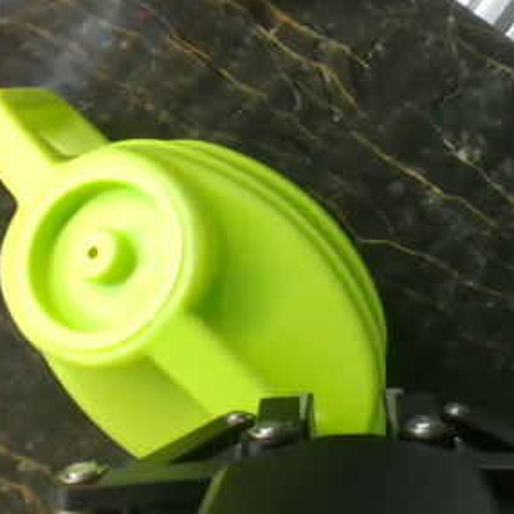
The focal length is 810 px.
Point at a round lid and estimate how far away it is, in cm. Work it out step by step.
Pixel: (107, 249)
Edge pixels: (26, 334), (175, 180)
Size in the image = √((175 - 26)² + (334 - 180)²) = 214 px
True size ≈ 7.9 cm
Depth = focal length · true size / size in the image = 810 · 7.9 / 214 = 29.9 cm
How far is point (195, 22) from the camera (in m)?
0.47
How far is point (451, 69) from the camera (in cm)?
46.9
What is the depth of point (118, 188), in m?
0.31
